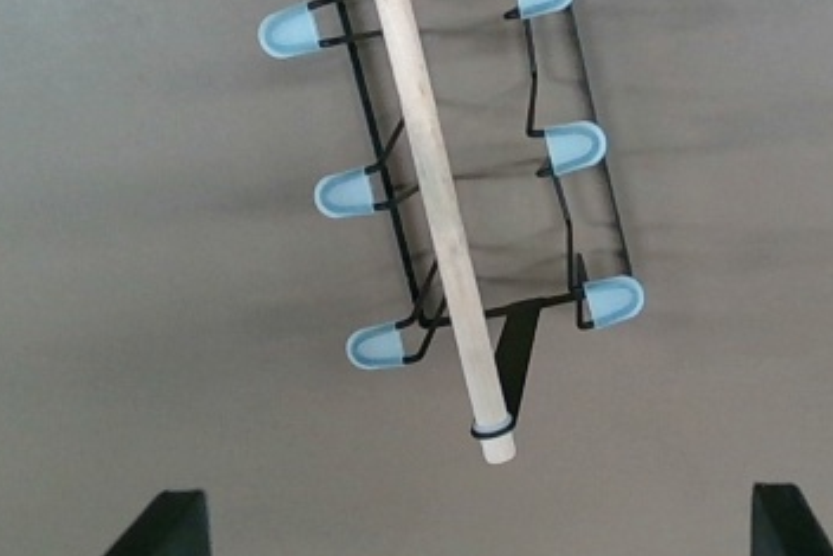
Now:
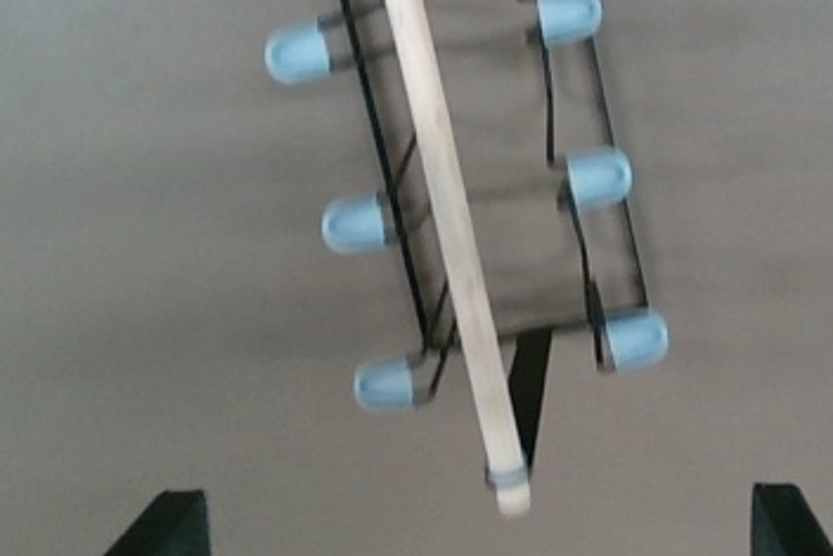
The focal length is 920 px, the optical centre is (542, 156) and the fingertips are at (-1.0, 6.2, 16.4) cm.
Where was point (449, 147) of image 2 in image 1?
[432, 119]
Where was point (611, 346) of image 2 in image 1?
[590, 301]
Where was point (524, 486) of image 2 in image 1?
[508, 437]
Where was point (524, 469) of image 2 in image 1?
[508, 423]
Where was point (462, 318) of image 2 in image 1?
[446, 278]
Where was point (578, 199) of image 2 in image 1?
[556, 167]
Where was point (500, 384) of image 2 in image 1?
[484, 342]
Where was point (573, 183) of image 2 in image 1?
[551, 152]
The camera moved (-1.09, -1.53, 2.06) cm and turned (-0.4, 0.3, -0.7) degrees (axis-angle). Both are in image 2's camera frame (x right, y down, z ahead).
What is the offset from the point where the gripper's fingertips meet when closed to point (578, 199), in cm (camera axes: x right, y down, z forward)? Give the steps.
Same point in image 1: (556, 167)
Lens distortion: small
Without the rotation = (556, 167) rotated by (0.4, -0.3, 0.7) degrees = (551, 161)
Parallax in y = 161 - 199 = -38 px
Pixels from centre = 161 - 156 = 5 px
Depth = (focal length * move down - pixels from centre * move ahead) / parallax = (920 * (-1.53) - 5 * 2.06) / (-38) = (-1407.6 - 10.3) / (-38) = -1417.9 / (-38) = 37.3 cm
Right of the camera = (x - centre x) * depth / focal length = (578 - 542) * 37.3 / 920 = 1.5 cm
Down from the camera = (y - centre y) * depth / focal length = (199 - 156) * 37.3 / 920 = 1.7 cm
From the fingertips = (right, down, depth) - fingertips = (1.5, 1.7, 37.3) - (-1.0, 6.2, 16.4) = (2.5, -4.5, 20.9) cm
Between the fingers? no
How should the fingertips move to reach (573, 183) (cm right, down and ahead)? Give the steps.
Same point in image 1: (551, 152)
Lens distortion: small
Without the rotation = (551, 152) rotated by (0.4, -0.3, 0.7) degrees = (546, 146)
Parallax in y = 146 - 183 = -37 px
Pixels from centre = 146 - 156 = -10 px
Depth = (focal length * move down - pixels from centre * move ahead) / parallax = (920 * (-1.53) - (-10) * 2.06) / (-37) = (-1407.6 - (-20.6)) / (-37) = -1387 / (-37) = 37.5 cm
Right of the camera = (x - centre x) * depth / focal length = (573 - 542) * 37.5 / 920 = 1.3 cm
Down from the camera = (y - centre y) * depth / focal length = (183 - 156) * 37.5 / 920 = 1.1 cm
From the fingertips = (right, down, depth) - fingertips = (1.3, 1.1, 37.5) - (-1.0, 6.2, 16.4) = (2.3, -5.1, 21.1) cm
Between the fingers? no
